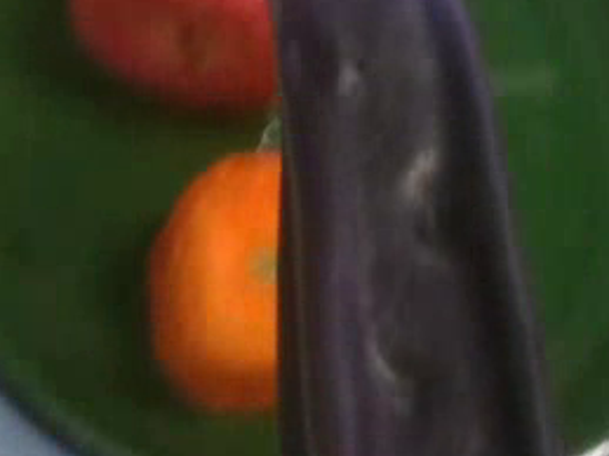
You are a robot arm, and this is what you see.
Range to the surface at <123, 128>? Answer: 15.2 inches.
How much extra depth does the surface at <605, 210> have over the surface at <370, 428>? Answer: 9.4 inches.
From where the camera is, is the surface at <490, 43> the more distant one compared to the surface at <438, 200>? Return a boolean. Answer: True
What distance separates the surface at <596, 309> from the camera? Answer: 15.3 inches.
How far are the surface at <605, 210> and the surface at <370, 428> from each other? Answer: 9.9 inches.
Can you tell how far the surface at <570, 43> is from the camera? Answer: 16.3 inches.
